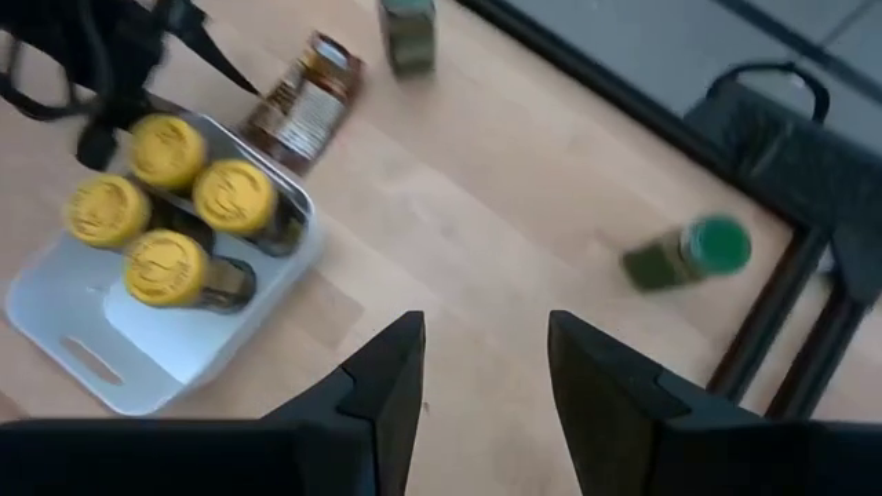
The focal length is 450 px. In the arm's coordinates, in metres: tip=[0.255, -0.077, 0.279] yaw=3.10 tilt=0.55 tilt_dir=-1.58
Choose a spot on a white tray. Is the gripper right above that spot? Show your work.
White tray: at (163, 349)
Spot straight below the gripper: (462, 336)
Gap right in the image ~ -0.255 m
Gap up in the image ~ -0.015 m
Image right, in the arm's axes = (cos(yaw), sin(yaw)) = (cos(3.10), sin(3.10)) = (-0.999, 0.042)
Image up, in the arm's axes = (-sin(yaw), cos(yaw)) = (-0.042, -0.999)
Move = gap right * image right + gap up * image up = -0.255 * (-0.999, 0.042) + (-0.015) * (-0.042, -0.999) = (0.255, 0.004) m
Target = tip + move = (0.255, -0.077) + (0.255, 0.004) = (0.510, -0.073) m
Distance to move = sqrt(0.255**2 + 0.004**2) = 0.255 m
Lined up (within 0.02 m)? 0.255 >= 0.02, so no
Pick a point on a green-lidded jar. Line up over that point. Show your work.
Green-lidded jar: at (703, 252)
Spot straight below the gripper: (462, 336)
Gap right in the image ~ 0.164 m
Gap up in the image ~ 0.056 m
Image right, in the arm's axes = (cos(yaw), sin(yaw)) = (cos(3.10), sin(3.10)) = (-0.999, 0.042)
Image up, in the arm's axes = (-sin(yaw), cos(yaw)) = (-0.042, -0.999)
Move = gap right * image right + gap up * image up = 0.164 * (-0.999, 0.042) + 0.056 * (-0.042, -0.999) = (-0.166, -0.049) m
Target = tip + move = (0.255, -0.077) + (-0.166, -0.049) = (0.089, -0.126) m
Distance to move = sqrt((-0.166)**2 + (-0.049)**2) = 0.173 m
Already lined up (within 0.02 m)? 0.173 >= 0.02, so no
